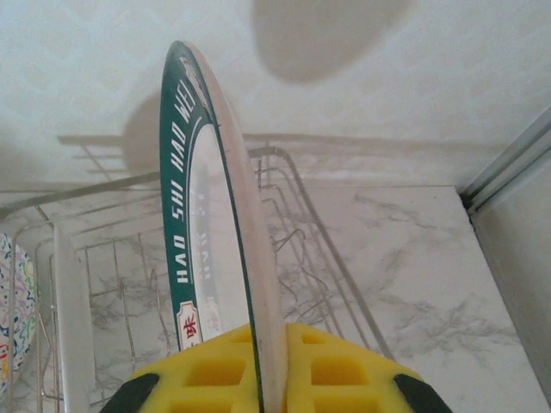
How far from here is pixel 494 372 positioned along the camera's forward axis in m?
0.40

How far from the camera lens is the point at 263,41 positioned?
0.976 feet

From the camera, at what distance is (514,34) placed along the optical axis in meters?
0.32

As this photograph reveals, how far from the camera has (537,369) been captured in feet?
1.39

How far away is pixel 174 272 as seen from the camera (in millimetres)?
211

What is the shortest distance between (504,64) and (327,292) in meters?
0.32

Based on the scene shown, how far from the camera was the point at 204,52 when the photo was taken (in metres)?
0.30

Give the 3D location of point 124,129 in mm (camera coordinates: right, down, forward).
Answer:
(-167, -89, 374)

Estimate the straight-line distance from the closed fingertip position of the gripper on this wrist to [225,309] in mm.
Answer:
97

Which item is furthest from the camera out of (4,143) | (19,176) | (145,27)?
(19,176)

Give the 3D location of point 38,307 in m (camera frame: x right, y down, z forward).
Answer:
(-0.254, 0.105, 0.360)

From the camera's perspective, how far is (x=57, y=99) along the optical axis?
33.0 centimetres

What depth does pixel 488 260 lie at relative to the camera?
1.588 ft

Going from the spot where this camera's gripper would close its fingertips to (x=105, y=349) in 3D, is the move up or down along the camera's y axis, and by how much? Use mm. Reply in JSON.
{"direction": "down", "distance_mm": 118}

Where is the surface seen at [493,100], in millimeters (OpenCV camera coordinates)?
(251, -126, 386)

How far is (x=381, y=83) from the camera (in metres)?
0.35

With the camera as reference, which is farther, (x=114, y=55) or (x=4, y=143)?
(x=4, y=143)

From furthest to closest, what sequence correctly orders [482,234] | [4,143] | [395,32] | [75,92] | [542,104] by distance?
1. [482,234]
2. [542,104]
3. [4,143]
4. [75,92]
5. [395,32]

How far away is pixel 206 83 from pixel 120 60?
27.5 cm

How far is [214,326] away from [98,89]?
10.39 inches

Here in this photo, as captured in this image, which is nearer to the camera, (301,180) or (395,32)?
(395,32)

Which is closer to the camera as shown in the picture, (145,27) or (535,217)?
(145,27)

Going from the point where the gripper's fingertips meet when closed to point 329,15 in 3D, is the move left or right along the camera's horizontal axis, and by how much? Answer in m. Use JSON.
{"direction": "right", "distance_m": 0.045}

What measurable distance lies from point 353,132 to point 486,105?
156mm

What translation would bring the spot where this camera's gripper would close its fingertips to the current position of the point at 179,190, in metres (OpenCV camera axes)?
(-0.054, -0.046, 0.095)

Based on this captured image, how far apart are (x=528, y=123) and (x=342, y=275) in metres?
0.31

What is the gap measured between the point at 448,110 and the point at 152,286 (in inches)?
16.11
